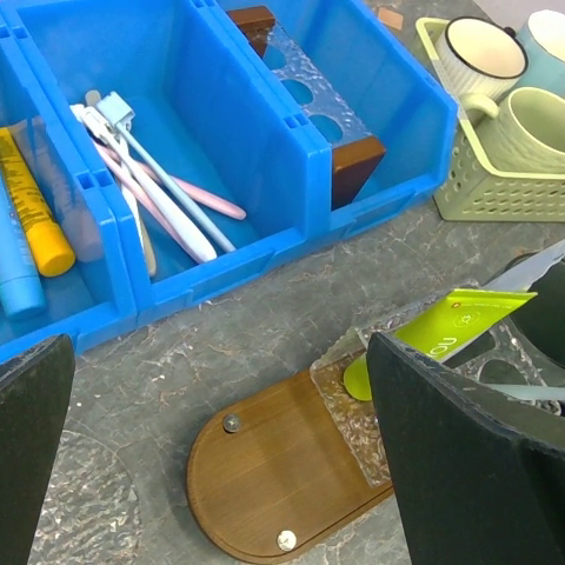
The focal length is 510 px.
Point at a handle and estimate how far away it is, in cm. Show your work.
Pixel: (473, 100)
Endpoints: (459, 97), (499, 110)
Apparent size = √((499 − 459)² + (110 − 97)²) = 42 px
Physical size ≈ 3.9 cm
Depth = focal length × physical size / apparent size = 510 × 3.9 / 42 = 47.4 cm
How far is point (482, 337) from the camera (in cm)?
31.7
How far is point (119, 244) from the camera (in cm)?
30.0
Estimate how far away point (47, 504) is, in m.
0.316
